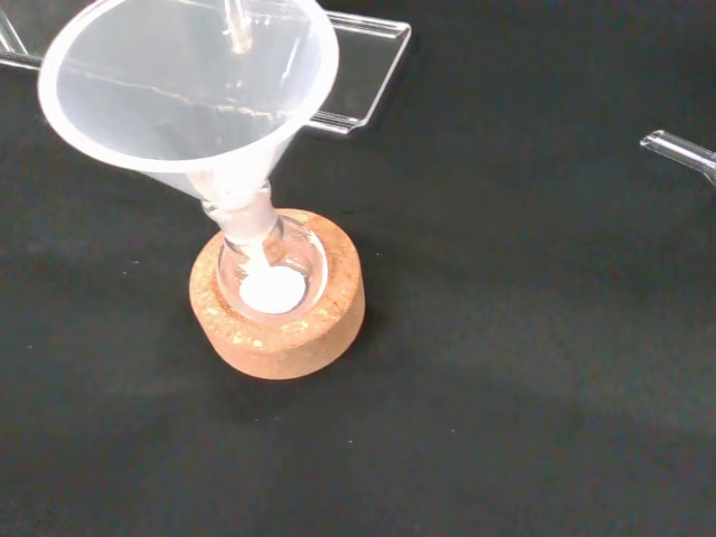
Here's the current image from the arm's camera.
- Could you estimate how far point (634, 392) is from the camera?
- 12 in.
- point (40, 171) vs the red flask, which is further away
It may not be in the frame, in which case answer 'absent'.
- absent
